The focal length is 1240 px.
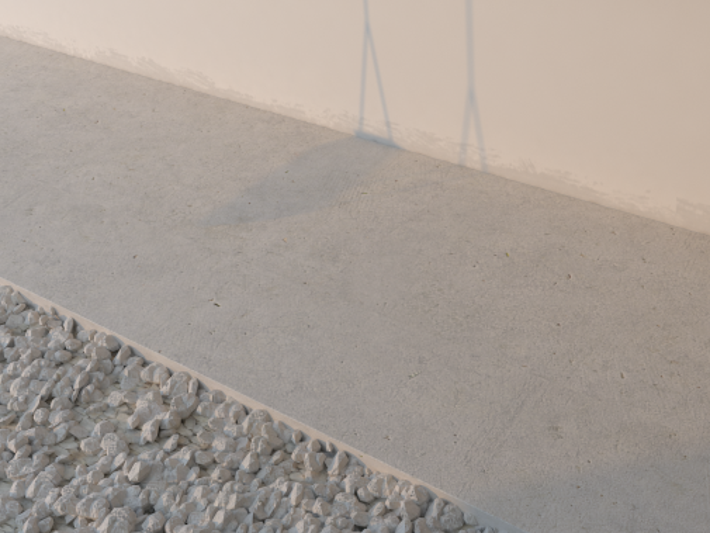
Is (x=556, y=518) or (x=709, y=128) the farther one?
(x=709, y=128)

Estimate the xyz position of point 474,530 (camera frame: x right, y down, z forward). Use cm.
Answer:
(22, 50, 237)

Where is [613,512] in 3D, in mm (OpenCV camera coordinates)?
(471, 452, 2343)

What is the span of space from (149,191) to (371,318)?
92cm

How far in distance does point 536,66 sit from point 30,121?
5.58 feet

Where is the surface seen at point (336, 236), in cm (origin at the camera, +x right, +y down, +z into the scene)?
(-5, -8, 322)

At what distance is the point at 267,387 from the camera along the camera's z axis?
2.72 m

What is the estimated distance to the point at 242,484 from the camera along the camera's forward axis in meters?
2.49

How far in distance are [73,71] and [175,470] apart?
84.0 inches

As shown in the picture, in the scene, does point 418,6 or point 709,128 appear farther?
point 418,6

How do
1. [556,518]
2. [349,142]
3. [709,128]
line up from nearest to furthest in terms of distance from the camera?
[556,518] < [709,128] < [349,142]

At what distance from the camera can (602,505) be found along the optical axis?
7.74ft

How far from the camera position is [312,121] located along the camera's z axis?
376 cm

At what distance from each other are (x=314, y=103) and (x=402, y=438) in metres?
1.45

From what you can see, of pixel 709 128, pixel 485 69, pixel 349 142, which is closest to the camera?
pixel 709 128

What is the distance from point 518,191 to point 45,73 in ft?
6.03

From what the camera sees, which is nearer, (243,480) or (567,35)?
(243,480)

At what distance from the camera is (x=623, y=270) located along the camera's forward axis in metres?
2.99

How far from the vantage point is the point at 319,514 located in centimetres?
241

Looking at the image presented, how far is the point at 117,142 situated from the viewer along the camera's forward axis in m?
3.78

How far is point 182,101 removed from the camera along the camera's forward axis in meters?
3.98

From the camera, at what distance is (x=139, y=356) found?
2.91 metres

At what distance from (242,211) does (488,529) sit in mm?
1309
